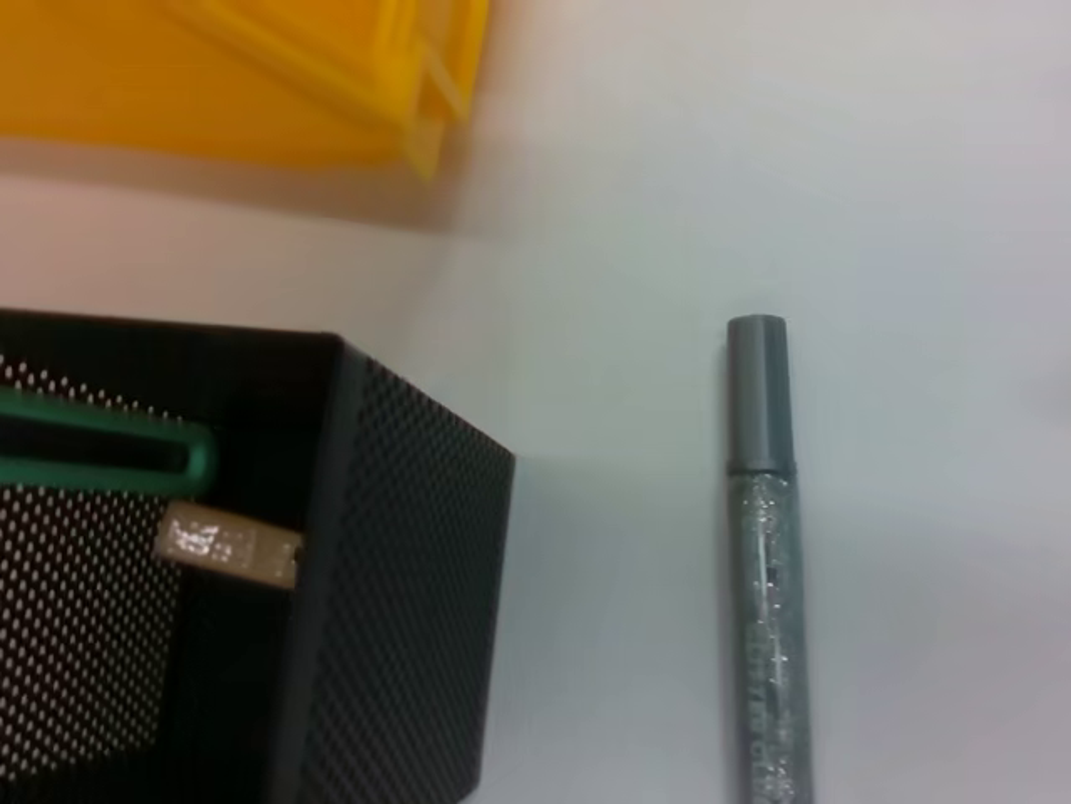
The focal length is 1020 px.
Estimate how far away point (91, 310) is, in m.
0.248
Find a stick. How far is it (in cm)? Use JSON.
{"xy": [767, 555], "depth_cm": 20.0}
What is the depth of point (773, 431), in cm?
20.2
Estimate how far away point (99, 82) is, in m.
0.206
